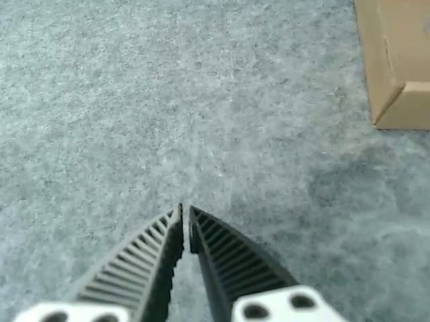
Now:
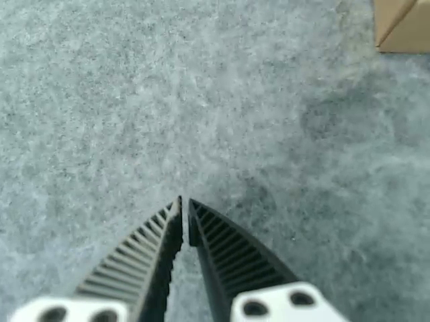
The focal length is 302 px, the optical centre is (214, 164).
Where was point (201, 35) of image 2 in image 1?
[217, 115]
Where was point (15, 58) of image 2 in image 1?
[57, 133]
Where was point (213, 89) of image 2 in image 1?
[228, 161]
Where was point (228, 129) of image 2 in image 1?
[242, 197]
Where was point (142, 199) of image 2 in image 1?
hidden
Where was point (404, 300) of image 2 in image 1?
out of view
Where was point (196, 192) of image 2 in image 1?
hidden
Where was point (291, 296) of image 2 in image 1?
on the gripper
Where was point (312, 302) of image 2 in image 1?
on the gripper
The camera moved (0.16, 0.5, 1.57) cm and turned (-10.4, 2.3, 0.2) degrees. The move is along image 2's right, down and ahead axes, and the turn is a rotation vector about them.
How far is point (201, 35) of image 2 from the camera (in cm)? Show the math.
In image 1: (217, 115)
Lens distortion: small
Corrected for the turn = (217, 115) rotated by (10.4, -2.3, -0.2) degrees = (204, 56)
Parallax in y = 56 - 35 = 21 px
Pixels from centre = 56 - 164 = -108 px
Depth = (focal length × move down - pixels from centre × move ahead) / parallax = (302 × 0.5 - (-108) × 1.57) / 21 = (151 - (-169.56)) / 21 = 320.56 / 21 = 15.3 cm
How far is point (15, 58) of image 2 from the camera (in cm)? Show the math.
In image 1: (57, 133)
Lens distortion: small
Corrected for the turn = (57, 133) rotated by (10.4, -2.3, -0.2) degrees = (35, 75)
Parallax in x = 35 - 15 = 20 px
Pixels from centre = 35 - 214 = -179 px
Depth = (focal length × move right - pixels from centre × move ahead) / parallax = (302 × 0.16 - (-179) × 1.57) / 20 = (48.32 - (-281.03)) / 20 = 329.35 / 20 = 16.5 cm
